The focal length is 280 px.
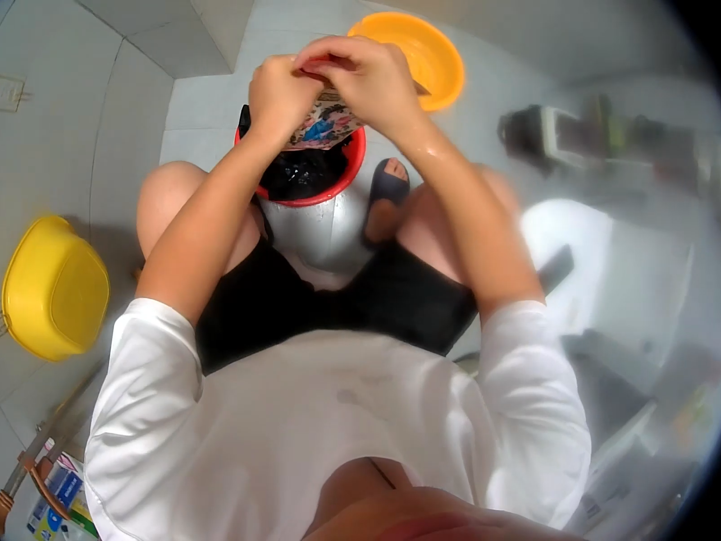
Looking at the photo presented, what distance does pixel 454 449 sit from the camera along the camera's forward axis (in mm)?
203

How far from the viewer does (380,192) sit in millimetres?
781

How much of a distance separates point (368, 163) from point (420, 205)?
0.55m

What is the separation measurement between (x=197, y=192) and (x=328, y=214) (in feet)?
2.07

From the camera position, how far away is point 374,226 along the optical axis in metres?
0.77

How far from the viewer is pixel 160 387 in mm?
188

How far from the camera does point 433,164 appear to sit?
270mm

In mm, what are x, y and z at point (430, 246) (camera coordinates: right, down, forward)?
(105, -35, 410)

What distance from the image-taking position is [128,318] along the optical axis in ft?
0.74

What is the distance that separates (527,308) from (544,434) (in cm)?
15.6

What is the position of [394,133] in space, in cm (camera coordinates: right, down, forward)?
(3.7, -13.9, 25.8)

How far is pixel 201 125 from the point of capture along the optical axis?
2.110ft

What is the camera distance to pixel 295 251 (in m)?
0.82

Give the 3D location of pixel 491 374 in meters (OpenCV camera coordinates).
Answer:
(0.147, 0.113, 0.267)

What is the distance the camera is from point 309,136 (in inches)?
16.59
